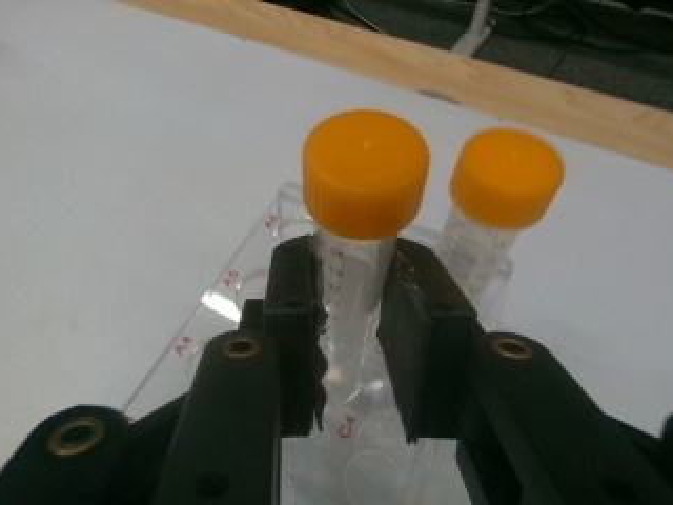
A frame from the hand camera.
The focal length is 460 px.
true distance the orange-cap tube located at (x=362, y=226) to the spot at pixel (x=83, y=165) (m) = 0.252
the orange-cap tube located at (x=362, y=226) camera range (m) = 0.063
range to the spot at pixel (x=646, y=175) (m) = 0.277
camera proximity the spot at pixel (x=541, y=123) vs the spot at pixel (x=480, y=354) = spot at pixel (x=480, y=354)
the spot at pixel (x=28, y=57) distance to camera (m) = 0.324
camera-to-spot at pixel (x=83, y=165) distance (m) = 0.258
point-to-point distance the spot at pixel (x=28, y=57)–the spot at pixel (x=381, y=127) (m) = 0.374
